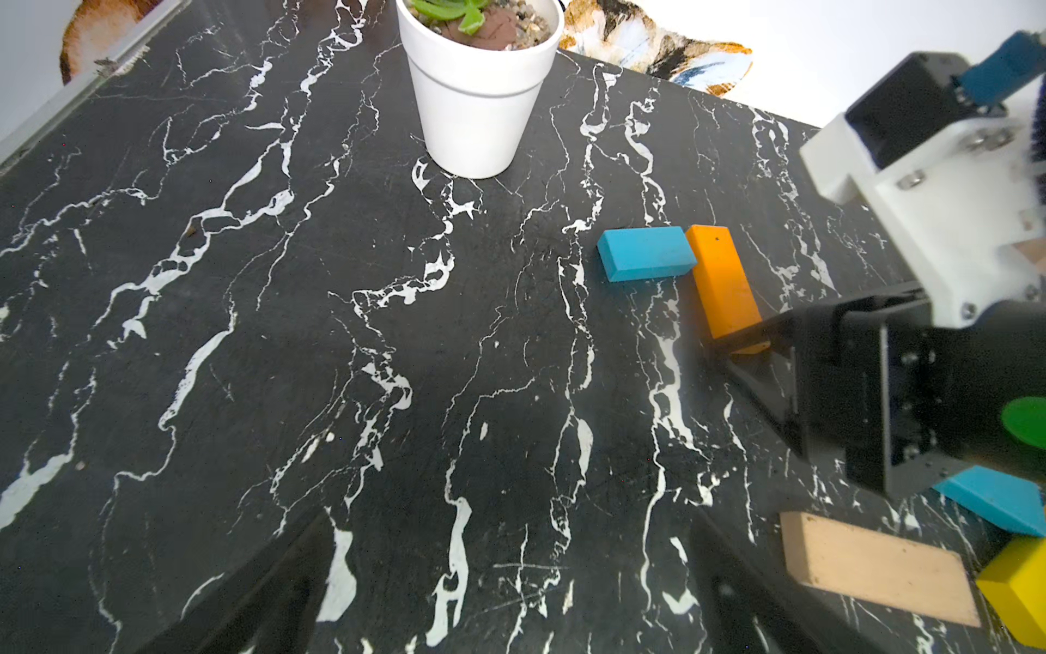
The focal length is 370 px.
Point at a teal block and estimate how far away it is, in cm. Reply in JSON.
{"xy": [648, 253], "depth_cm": 24.1}
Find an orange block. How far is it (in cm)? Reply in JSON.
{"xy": [724, 289], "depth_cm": 23.9}
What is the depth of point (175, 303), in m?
0.189
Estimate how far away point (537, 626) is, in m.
0.158
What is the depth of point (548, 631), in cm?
15.8
